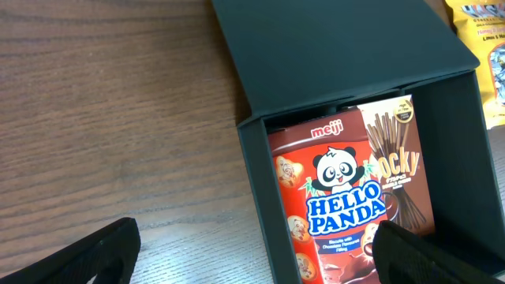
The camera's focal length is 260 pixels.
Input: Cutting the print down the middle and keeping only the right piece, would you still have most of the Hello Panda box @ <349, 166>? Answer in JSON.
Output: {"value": "yes"}
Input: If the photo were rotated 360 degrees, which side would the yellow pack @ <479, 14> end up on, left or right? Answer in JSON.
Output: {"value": "right"}
